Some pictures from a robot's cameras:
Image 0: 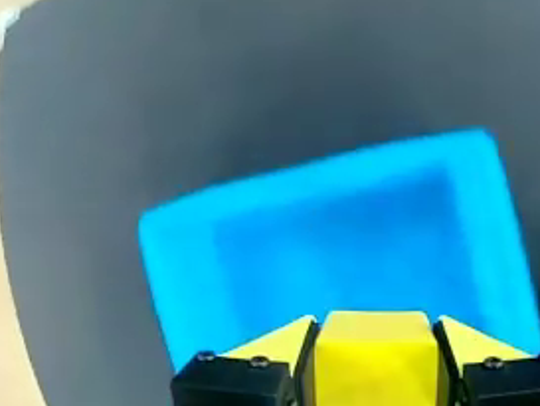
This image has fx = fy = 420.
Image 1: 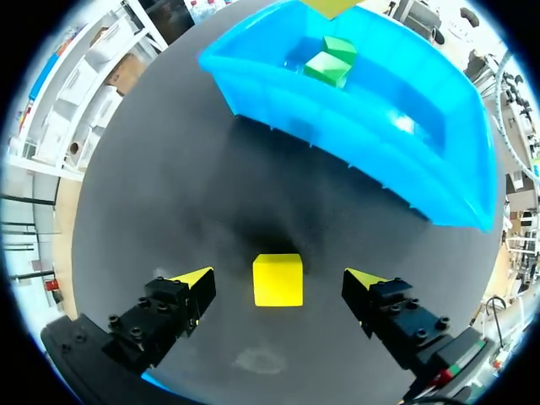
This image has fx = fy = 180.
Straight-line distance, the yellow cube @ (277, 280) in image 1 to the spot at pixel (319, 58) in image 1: 17.1 centimeters.
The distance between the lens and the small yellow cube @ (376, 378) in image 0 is 10.0 centimeters.
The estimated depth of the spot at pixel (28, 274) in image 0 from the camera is 31.2 centimeters.
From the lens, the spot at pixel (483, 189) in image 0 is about 15.7 centimeters away.
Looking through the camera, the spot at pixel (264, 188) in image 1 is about 13.6 centimeters away.
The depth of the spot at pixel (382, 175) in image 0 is 16.9 centimeters.
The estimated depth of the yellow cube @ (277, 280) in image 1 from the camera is 10.1 centimeters.
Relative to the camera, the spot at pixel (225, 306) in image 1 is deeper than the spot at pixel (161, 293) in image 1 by 6.7 centimeters.
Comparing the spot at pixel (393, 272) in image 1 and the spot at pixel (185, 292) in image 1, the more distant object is the spot at pixel (393, 272) in image 1.
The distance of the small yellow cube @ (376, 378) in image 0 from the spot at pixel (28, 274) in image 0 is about 31.8 centimeters.
